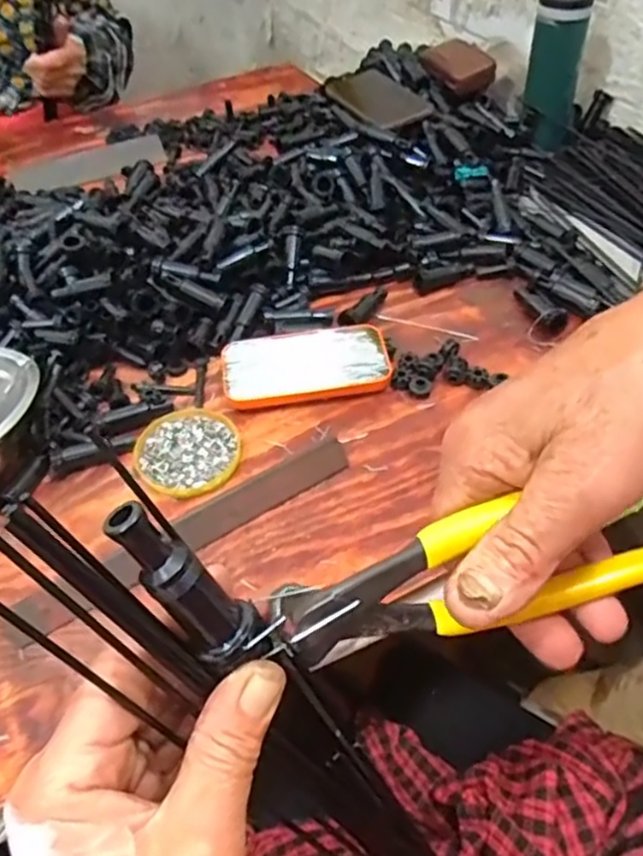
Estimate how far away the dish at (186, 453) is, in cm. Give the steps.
Edges: (132, 452), (242, 452)
Actual span ≈ 8.9 cm
Span in pixels = 242 - 132 = 110 px
Focal length ≈ 670 px
Depth = focal length · actual span / span in pixels = 670 · 8.9 / 110 = 54.2 cm
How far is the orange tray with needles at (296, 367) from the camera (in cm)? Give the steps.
Edges: (222, 378), (388, 354)
Actual span ≈ 14.8 cm
Span in pixels = √((388 - 222)² + (378 - 354)²) = 168 px
Depth = focal length · actual span / span in pixels = 670 · 14.8 / 168 = 59.0 cm
